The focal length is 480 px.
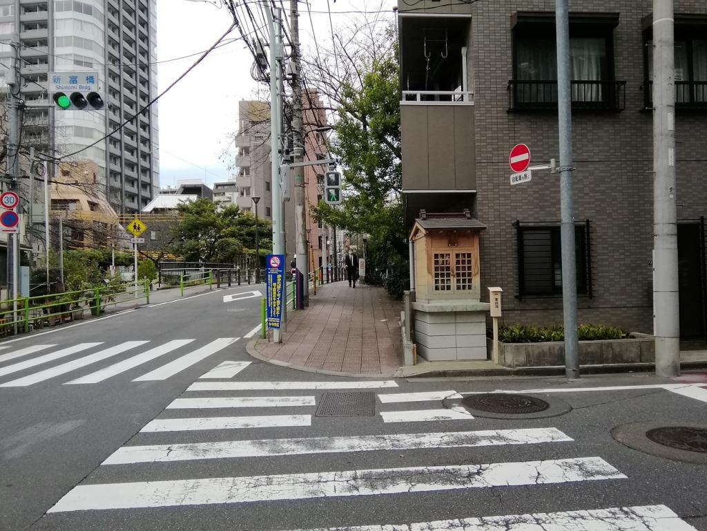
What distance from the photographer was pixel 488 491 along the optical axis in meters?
3.92

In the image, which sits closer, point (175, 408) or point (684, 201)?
point (175, 408)

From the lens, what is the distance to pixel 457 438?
521 cm

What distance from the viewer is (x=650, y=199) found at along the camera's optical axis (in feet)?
34.1

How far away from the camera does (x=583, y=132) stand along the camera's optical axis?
10352 millimetres

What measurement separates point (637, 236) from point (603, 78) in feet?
11.6

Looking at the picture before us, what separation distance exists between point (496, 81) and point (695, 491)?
341 inches

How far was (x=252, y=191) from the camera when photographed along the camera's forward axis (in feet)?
155

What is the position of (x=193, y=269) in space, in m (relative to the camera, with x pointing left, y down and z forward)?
(11.35, 0.27, 33.91)

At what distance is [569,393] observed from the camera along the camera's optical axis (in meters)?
7.04

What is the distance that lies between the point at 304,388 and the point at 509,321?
193 inches

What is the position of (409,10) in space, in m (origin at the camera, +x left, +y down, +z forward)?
(-1.20, -5.49, 10.27)

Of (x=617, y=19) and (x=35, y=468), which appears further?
(x=617, y=19)

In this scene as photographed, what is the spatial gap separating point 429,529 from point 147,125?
3286 inches

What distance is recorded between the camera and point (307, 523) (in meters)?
3.49

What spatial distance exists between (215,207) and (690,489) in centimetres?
4023

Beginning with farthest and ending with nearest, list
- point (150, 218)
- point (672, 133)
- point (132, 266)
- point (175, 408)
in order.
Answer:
point (150, 218) → point (132, 266) → point (672, 133) → point (175, 408)

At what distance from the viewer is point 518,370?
821cm

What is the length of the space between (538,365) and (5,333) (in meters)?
14.1

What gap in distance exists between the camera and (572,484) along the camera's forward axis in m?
4.03

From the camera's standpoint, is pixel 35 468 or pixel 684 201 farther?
pixel 684 201

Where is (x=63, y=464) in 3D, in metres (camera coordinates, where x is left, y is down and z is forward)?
(2.81, 1.93, 4.62)

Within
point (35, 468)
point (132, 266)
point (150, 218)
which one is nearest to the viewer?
point (35, 468)
